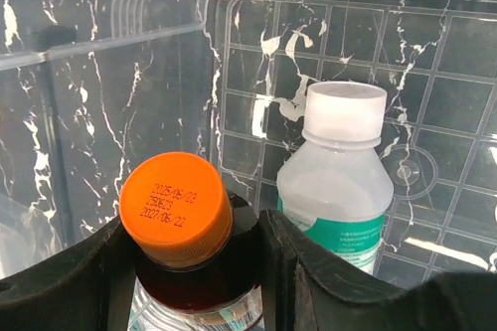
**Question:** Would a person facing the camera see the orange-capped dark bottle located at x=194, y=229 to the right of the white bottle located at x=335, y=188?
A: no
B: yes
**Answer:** B

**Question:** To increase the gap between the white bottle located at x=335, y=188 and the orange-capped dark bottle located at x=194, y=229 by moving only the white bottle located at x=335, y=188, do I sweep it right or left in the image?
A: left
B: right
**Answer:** B

